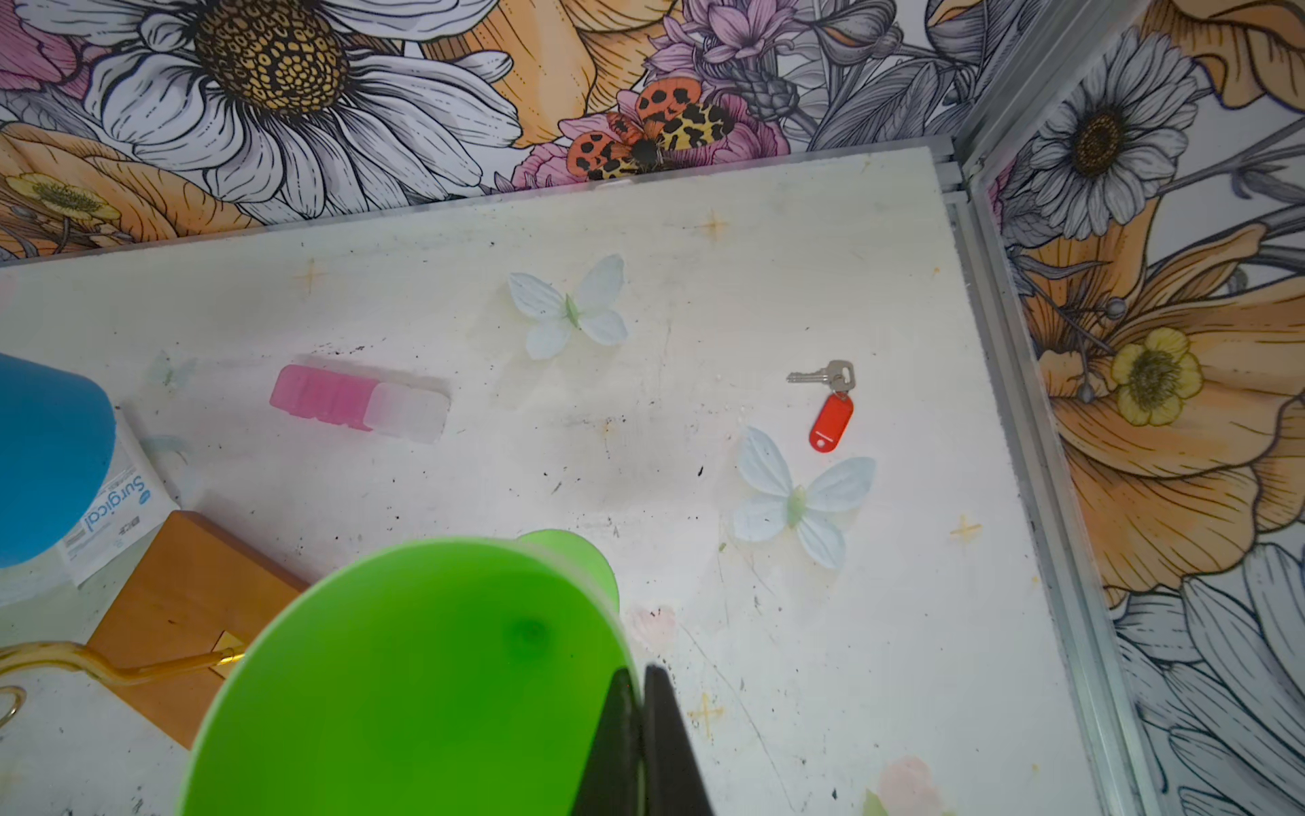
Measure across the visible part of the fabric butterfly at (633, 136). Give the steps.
Physical size ≈ 13.3 cm
Opposite edges: (568, 168), (700, 104)
Size in pixels = √((700 - 568)² + (168 - 104)²) = 147 px
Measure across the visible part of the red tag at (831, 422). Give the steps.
Physical size ≈ 4.9 cm
Opposite edges: (817, 451), (846, 393)
Size in pixels = √((846 - 817)² + (451 - 393)²) = 65 px
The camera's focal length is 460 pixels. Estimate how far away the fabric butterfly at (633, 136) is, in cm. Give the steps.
Distance from the camera = focal length × physical size / size in pixels = 460 × 13.3 / 147 = 41.6 cm
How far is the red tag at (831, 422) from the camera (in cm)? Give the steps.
Distance from the camera = focal length × physical size / size in pixels = 460 × 4.9 / 65 = 34.7 cm
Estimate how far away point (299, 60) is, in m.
0.335
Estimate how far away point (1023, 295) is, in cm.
42.4
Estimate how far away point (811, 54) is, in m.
0.368
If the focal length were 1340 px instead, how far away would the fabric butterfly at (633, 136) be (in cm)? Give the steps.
Distance from the camera = focal length × physical size / size in pixels = 1340 × 13.3 / 147 = 121.2 cm
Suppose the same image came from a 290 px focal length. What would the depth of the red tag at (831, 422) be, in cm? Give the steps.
Distance from the camera = focal length × physical size / size in pixels = 290 × 4.9 / 65 = 21.9 cm
